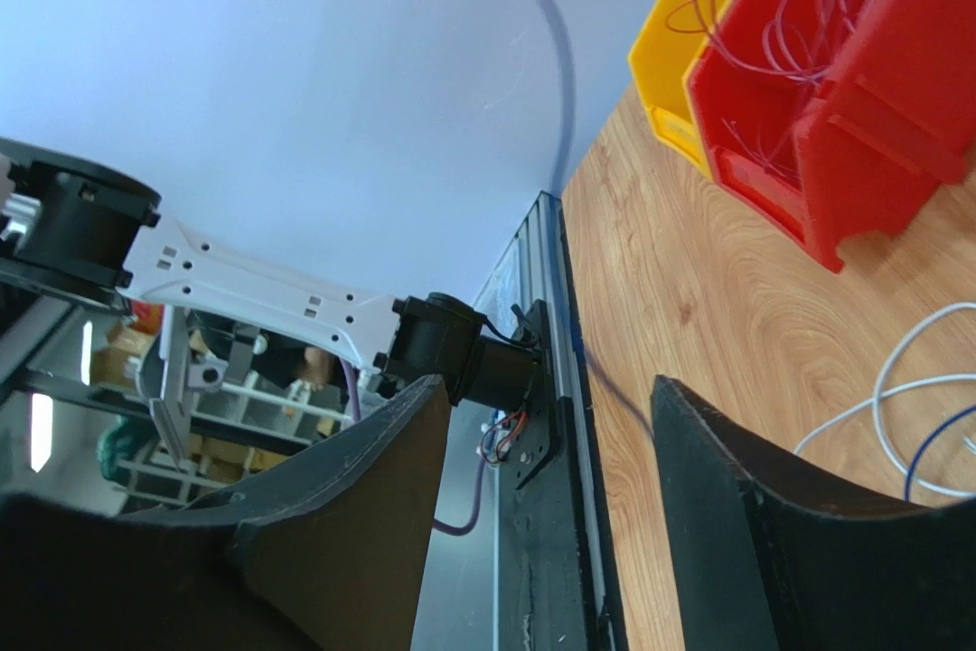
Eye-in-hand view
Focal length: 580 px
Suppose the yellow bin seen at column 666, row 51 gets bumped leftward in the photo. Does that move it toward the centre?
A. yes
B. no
A
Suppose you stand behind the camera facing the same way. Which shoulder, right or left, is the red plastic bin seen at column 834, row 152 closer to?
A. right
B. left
A
